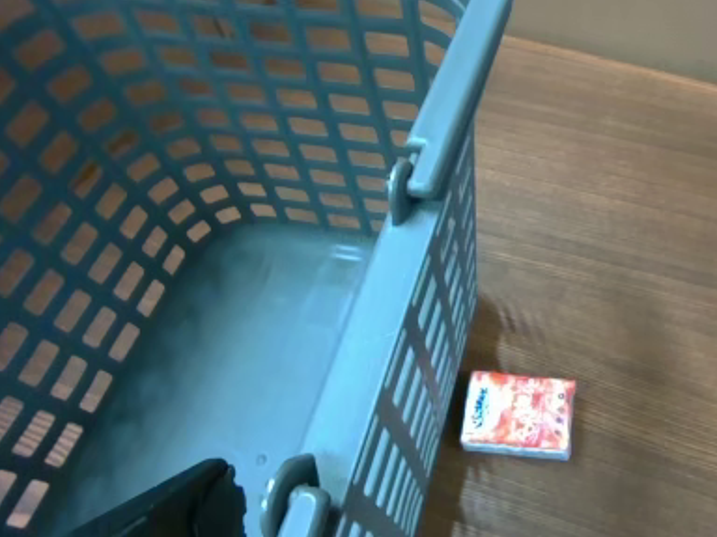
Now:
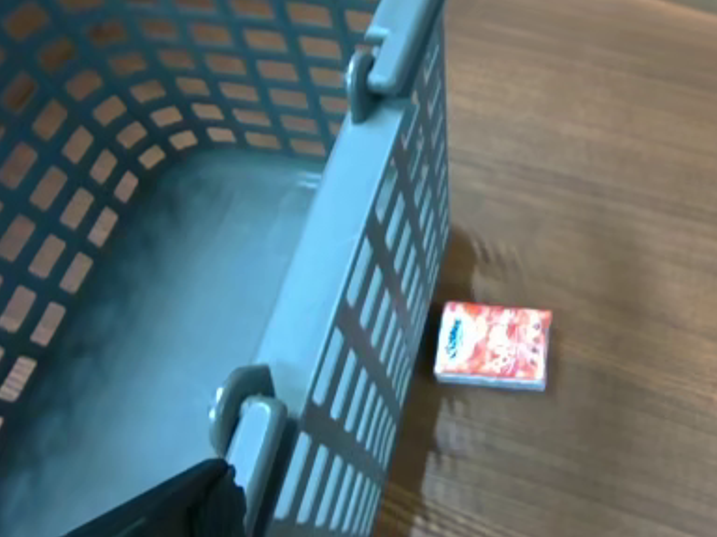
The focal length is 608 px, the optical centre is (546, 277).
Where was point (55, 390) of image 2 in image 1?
[98, 455]
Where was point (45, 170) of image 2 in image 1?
[104, 247]
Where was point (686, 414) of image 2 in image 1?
[710, 485]
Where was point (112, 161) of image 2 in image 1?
[163, 236]
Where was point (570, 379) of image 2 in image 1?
[594, 448]
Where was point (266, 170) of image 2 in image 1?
[303, 243]
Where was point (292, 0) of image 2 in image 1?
[334, 93]
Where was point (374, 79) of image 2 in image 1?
[413, 185]
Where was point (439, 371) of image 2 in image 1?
[466, 440]
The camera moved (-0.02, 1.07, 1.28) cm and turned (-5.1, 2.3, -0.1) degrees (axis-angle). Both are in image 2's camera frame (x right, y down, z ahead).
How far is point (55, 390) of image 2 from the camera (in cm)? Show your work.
Match in image 1: (98, 455)
Lens distortion: too large to triangulate
Estimated depth ~ 37.7 cm
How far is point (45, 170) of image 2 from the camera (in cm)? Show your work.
Match in image 1: (104, 247)
Lens distortion: too large to triangulate
Estimated depth ~ 36.5 cm
